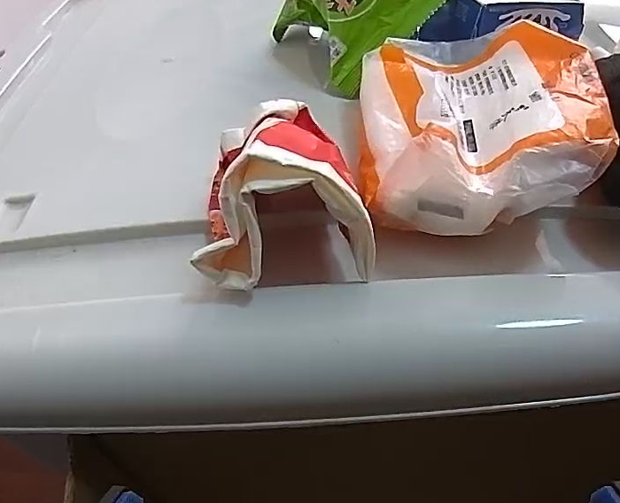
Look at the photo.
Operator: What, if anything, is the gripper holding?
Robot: Nothing
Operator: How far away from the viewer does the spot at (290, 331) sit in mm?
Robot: 156 mm.
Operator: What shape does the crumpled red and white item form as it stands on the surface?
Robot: An arch
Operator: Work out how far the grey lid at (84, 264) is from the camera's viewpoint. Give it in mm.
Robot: 189 mm.
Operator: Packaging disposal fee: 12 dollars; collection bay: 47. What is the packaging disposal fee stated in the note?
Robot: The packaging disposal fee is 12 dollars.
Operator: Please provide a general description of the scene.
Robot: Several pieces of packaging rest on a pale plastic surface with a rounded front edge. A crumpled red and white item stands near the edge, beside an orange and white plastic bag. Green packaging and a blue item are partly visible behind them.
